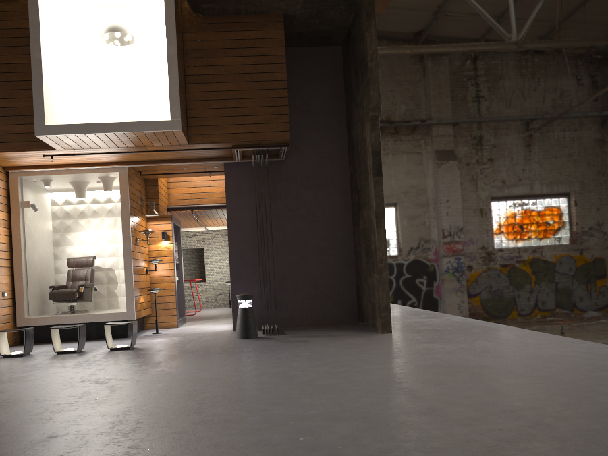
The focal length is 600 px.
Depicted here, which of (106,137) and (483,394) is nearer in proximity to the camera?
(483,394)

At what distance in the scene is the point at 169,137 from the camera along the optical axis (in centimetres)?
887

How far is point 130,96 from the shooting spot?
10.1 metres

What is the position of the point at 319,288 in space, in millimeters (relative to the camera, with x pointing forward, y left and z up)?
(10769, -281, -1093)

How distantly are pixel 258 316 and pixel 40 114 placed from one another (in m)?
4.84

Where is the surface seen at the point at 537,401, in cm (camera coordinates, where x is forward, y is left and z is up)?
(399, -157, -117)

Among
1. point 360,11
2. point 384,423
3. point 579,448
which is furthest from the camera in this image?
point 360,11

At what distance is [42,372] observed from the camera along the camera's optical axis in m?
6.67

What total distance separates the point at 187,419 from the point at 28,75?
725 centimetres

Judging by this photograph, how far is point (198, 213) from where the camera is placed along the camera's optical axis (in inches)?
556

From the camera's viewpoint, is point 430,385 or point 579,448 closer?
point 579,448

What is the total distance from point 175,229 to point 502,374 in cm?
967

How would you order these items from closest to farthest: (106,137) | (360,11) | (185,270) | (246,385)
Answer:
(246,385) < (106,137) < (360,11) < (185,270)

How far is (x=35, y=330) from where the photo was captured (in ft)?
33.9

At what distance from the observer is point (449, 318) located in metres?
10.8

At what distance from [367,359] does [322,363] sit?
1.69 ft

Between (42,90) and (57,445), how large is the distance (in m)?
6.15

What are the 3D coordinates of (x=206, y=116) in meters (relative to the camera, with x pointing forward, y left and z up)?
(9.43, 1.52, 1.74)

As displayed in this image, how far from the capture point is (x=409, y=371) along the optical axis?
544 centimetres

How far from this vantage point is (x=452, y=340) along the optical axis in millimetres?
7552

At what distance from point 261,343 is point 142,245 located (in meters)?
4.24

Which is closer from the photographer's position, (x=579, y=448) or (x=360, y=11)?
(x=579, y=448)

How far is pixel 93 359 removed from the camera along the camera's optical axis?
764cm
